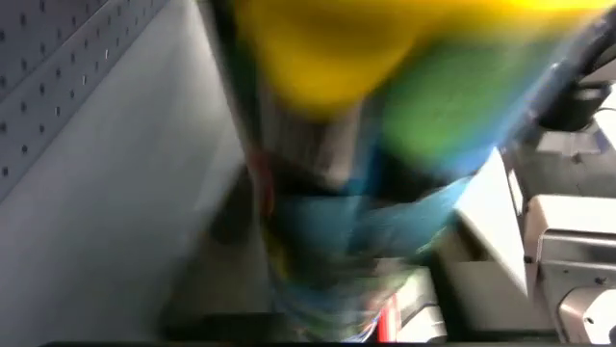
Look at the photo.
Which is further off, the spot at (493, 181) or the point at (106, 231)? Answer in a sentence.
Comparing the spot at (493, 181) with the point at (106, 231), the object at greater depth is the spot at (493, 181).
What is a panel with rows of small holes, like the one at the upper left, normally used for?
Holding hooks or shelf brackets
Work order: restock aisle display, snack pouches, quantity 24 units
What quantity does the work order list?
24 units
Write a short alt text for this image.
Blurry colorful object beside a grey surface
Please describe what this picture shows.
A blurred, multicolored object with yellow, green and blue areas fills the middle of a tilted view, with a grey surface and a perforated panel on the left and grey and black equipment on the right.
